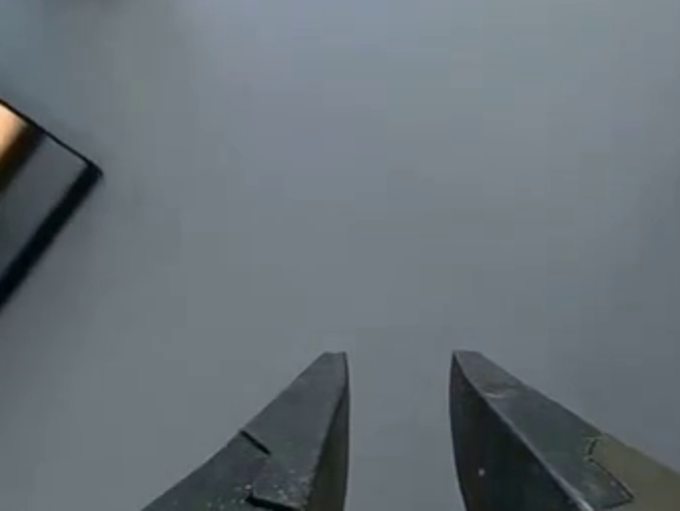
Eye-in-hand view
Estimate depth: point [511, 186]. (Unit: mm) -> around 226 mm
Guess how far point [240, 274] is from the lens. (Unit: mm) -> around 250 mm
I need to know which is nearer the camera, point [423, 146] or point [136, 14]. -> point [423, 146]
